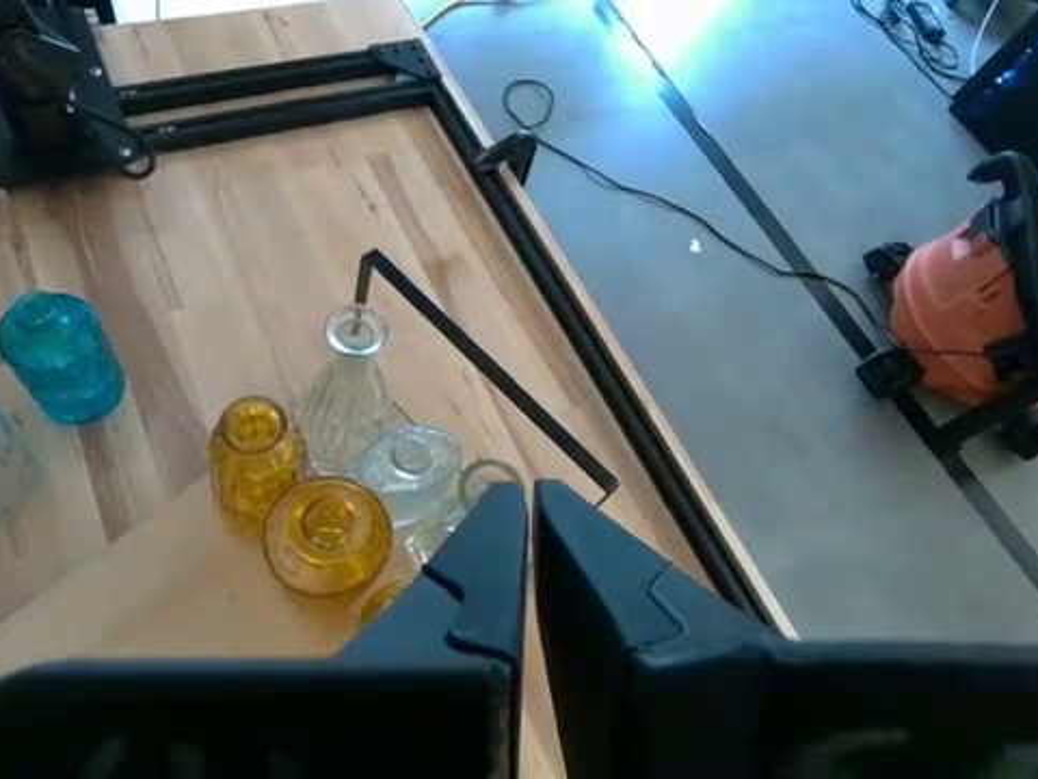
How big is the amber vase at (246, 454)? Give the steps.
True size ~ 5.4 cm
Opposite edges: (217, 428), (287, 490)
Size in the image = sqrt((287 - 217)**2 + (490 - 428)**2) = 94 px
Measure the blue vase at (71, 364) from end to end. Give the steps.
True size ~ 10.1 cm
Opposite edges: (20, 297), (108, 412)
Size in the image = sqrt((108 - 20)**2 + (412 - 297)**2) = 145 px
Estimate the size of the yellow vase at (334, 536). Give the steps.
True size ~ 6.9 cm
Opposite edges: (264, 536), (390, 536)
Size in the image = 390 - 264 = 126 px
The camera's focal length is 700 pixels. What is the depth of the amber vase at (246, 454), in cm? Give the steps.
Distance = focal length * true size / size in the image = 700 * 5.4 / 94 = 40.2 cm
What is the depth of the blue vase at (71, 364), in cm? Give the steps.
Distance = focal length * true size / size in the image = 700 * 10.1 / 145 = 48.8 cm
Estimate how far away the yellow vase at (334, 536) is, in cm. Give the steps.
Distance = focal length * true size / size in the image = 700 * 6.9 / 126 = 38.3 cm
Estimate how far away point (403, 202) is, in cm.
68.4
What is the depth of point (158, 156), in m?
0.65
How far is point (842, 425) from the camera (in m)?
1.76
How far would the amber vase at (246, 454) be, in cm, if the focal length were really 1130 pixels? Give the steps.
Distance = focal length * true size / size in the image = 1130 * 5.4 / 94 = 64.9 cm
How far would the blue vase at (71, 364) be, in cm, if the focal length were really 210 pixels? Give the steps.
Distance = focal length * true size / size in the image = 210 * 10.1 / 145 = 14.6 cm
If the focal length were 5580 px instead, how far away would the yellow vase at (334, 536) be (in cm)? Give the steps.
Distance = focal length * true size / size in the image = 5580 * 6.9 / 126 = 305.6 cm
